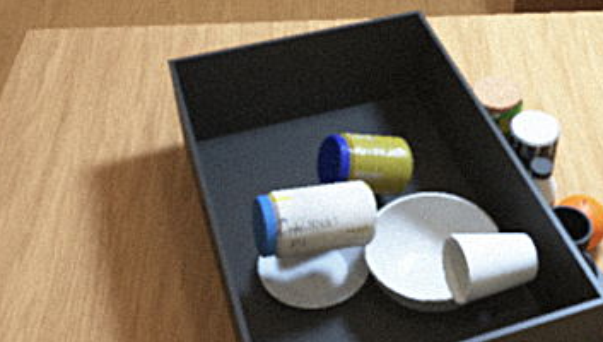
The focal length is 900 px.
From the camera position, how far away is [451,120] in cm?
136.2

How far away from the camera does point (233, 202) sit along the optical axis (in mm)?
1366

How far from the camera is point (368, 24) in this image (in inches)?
54.75

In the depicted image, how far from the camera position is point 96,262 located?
1309 mm

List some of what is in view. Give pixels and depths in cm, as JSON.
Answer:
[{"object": "cup", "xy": [485, 264], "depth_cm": 107.2}, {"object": "bowl", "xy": [419, 247], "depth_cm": 127.1}]

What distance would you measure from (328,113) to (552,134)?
1.280ft

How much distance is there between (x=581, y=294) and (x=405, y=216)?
0.972 feet

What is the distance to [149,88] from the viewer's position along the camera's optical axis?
1.574 meters

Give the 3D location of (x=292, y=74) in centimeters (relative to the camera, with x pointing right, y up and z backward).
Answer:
(-1.3, 15.3, -142.0)

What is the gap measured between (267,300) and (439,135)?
406 mm

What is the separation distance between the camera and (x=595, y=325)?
101.9 cm

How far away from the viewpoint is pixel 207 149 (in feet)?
4.757

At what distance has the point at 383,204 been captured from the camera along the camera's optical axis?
1.343m

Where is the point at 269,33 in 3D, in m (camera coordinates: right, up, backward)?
(-0.060, 0.256, -1.668)
